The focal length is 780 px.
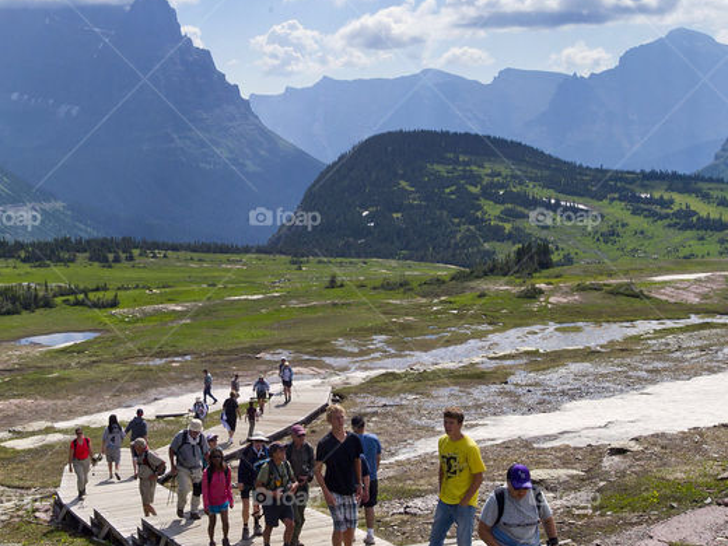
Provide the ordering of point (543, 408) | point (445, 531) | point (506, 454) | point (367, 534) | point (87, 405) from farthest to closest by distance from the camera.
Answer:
point (87, 405), point (543, 408), point (506, 454), point (367, 534), point (445, 531)

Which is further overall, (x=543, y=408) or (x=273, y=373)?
(x=273, y=373)

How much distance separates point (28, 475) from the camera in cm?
3888

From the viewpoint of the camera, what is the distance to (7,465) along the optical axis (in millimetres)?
41340

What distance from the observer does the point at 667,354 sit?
69490 mm

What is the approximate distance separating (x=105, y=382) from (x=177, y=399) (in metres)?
13.2

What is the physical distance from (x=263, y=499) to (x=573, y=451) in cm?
2077

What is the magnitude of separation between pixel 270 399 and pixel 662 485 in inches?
1119

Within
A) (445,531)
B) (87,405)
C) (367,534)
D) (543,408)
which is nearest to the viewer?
(445,531)

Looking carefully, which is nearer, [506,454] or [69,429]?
[506,454]

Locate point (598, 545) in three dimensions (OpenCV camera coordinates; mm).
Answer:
(5955, 7074, 21632)

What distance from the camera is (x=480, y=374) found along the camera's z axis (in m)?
62.2

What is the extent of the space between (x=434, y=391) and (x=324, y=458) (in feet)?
132

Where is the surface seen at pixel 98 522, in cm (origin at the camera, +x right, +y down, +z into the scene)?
(-935, 884, 2687)

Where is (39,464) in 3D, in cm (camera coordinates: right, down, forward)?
(-1763, 1048, 4104)

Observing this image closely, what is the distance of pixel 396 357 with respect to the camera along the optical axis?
3119 inches

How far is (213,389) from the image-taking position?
213ft

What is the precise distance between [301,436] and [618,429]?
27.2m

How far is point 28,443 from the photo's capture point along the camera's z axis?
46578 mm

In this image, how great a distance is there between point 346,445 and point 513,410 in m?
33.1

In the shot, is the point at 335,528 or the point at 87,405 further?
the point at 87,405

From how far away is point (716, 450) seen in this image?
109 feet

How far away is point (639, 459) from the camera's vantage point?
1267 inches
